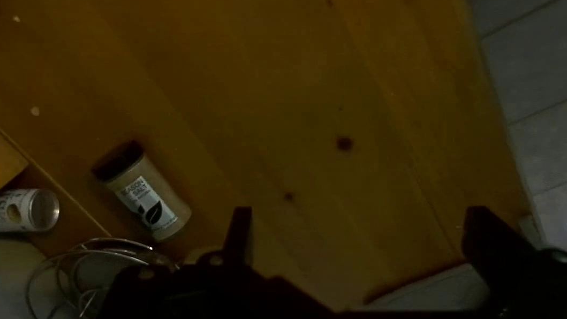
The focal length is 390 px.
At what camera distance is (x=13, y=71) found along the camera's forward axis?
13.14 inches

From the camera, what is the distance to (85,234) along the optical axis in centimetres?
41.9

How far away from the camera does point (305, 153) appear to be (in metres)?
0.35

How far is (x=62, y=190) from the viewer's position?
1.281 ft

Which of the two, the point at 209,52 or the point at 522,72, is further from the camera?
the point at 522,72

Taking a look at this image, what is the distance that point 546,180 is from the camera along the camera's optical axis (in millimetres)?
1079

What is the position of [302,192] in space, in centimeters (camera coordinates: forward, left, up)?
(37.3, -1.8, -3.1)

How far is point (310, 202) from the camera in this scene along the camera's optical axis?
0.38 m

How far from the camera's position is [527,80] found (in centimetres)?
95.2

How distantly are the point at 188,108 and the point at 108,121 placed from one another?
75 millimetres

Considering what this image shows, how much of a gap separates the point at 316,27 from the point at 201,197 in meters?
0.19

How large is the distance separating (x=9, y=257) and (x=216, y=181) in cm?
24.7

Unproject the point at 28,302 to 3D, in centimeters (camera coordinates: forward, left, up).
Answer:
(41.1, 26.7, -15.0)

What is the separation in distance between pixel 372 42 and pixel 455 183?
0.15m

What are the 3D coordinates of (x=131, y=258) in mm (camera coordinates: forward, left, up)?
(399, 154, -101)

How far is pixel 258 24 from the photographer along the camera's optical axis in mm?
302

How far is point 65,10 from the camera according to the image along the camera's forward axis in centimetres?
30.6

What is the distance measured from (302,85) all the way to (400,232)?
178mm

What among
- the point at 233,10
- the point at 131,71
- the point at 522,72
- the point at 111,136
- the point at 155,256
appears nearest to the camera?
the point at 233,10

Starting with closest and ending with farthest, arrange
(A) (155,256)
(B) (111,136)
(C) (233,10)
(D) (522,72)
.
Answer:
(C) (233,10), (B) (111,136), (A) (155,256), (D) (522,72)

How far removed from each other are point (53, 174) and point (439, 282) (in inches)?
15.96

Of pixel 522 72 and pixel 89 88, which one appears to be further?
pixel 522 72

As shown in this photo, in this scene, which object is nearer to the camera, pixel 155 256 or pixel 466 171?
pixel 466 171
